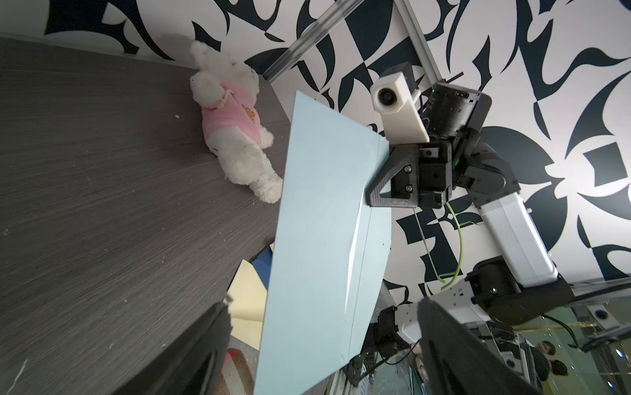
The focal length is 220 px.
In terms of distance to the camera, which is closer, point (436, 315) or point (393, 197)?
point (436, 315)

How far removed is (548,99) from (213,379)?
2.718 feet

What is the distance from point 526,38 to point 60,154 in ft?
3.02

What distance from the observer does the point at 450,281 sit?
0.78 meters

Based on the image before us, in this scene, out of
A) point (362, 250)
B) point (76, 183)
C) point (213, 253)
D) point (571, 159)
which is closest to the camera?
point (362, 250)

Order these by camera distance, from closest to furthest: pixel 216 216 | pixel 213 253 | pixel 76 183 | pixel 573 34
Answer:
pixel 76 183, pixel 213 253, pixel 216 216, pixel 573 34

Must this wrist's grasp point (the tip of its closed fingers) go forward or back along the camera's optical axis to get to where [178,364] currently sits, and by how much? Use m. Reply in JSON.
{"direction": "back", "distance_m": 0.032}

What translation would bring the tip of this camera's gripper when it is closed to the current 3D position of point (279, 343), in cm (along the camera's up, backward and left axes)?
(-5.8, -7.1, 3.2)

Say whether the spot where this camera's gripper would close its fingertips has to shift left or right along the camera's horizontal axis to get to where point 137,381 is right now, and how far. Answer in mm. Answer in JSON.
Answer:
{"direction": "left", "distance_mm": 48}

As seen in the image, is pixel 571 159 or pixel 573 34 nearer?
pixel 573 34

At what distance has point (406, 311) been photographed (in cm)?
52.2

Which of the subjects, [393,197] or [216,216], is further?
[216,216]

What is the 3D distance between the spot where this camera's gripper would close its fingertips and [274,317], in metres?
0.08

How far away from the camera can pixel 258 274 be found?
1.400 feet

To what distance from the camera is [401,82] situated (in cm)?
21.7

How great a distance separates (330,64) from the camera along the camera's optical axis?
0.72 meters

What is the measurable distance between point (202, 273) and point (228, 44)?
1.641 ft

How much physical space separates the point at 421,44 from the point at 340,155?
0.60m

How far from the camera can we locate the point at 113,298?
0.26 metres

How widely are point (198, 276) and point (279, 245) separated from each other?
263 mm

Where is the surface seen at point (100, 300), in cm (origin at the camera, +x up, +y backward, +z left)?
(-11.6, -24.8, 24.9)

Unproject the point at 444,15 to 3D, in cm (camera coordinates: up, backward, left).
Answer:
(43.3, -58.4, -32.7)

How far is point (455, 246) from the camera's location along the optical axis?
0.75 m

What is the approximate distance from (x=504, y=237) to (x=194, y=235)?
1.604ft

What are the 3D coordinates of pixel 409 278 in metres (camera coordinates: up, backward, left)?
(-0.322, -0.858, -0.343)

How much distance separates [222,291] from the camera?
36.3 centimetres

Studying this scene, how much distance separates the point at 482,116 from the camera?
0.28 m
